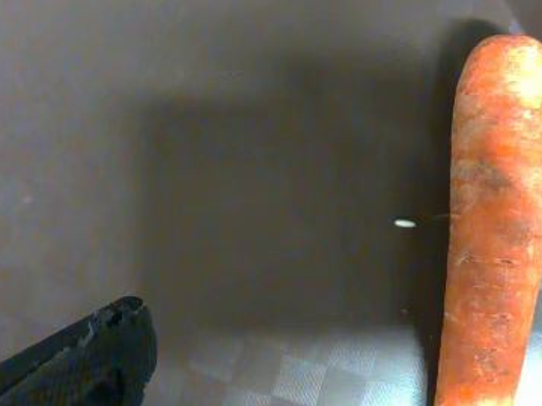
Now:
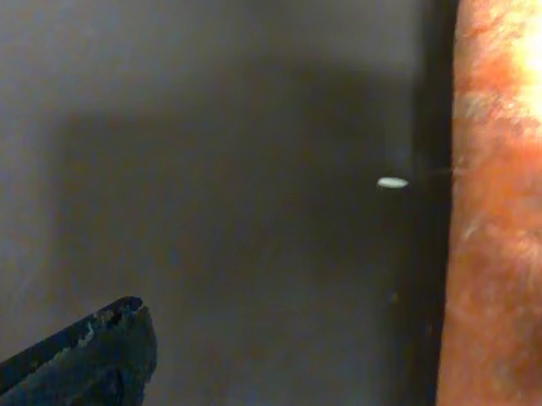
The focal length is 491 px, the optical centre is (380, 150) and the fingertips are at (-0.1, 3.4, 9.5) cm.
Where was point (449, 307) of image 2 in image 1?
[446, 315]
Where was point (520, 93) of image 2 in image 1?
[496, 163]
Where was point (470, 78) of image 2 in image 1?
[462, 151]
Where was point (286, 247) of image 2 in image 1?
[324, 267]
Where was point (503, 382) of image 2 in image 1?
[485, 370]
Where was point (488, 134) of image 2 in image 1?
[474, 190]
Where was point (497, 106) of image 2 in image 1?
[480, 171]
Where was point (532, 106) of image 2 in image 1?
[504, 171]
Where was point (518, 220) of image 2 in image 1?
[495, 251]
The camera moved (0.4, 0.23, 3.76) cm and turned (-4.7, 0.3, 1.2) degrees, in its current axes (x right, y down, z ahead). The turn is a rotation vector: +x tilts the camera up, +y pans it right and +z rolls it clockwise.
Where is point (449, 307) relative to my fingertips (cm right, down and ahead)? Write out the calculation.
Same point in image 1: (446, 315)
Lens distortion: small
Corrected for the turn = (446, 315) rotated by (4.7, -0.3, -1.2) degrees = (445, 270)
Shift in y = 270 − 307 = -37 px
Pixels from centre = 270 − 150 = 120 px
Depth = (focal length × move down − pixels from centre × move ahead) / shift = (491 × 0.23 − 120 × 3.76) / (-37) = (112.93 − 451.2) / (-37) = -338.27 / (-37) = 9.1 cm
Right of the camera = (x − centre x) × depth / focal length = (449 − 380) × 9.1 / 491 = 1.3 cm
Down from the camera = (y − centre y) × depth / focal length = (307 − 150) × 9.1 / 491 = 2.9 cm
Offset = (right, down, depth) − fingertips = (1.3, 2.9, 9.1) − (-0.1, 3.4, 9.5) = (1.4, -0.5, -0.4) cm
Between the fingers? yes
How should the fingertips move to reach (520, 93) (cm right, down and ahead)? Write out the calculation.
Same point in image 1: (496, 163)
Lens distortion: small
Corrected for the turn = (496, 163) rotated by (4.7, -0.3, -1.2) degrees = (493, 120)
Shift in x = 493 − 520 = -27 px
Pixels from centre = 493 − 380 = 113 px
Depth = (focal length × move right − pixels from centre × move ahead) / shift = (491 × 0.4 − 113 × 3.76) / (-27) = (196.4 − 424.88) / (-27) = -228.48 / (-27) = 8.5 cm
Right of the camera = (x − centre x) × depth / focal length = (520 − 380) × 8.5 / 491 = 2.4 cm
Down from the camera = (y − centre y) × depth / focal length = (93 − 150) × 8.5 / 491 = -1.0 cm
Offset = (right, down, depth) − fingertips = (2.4, -1.0, 8.5) − (-0.1, 3.4, 9.5) = (2.5, -4.4, -1.0) cm
Between the fingers? no
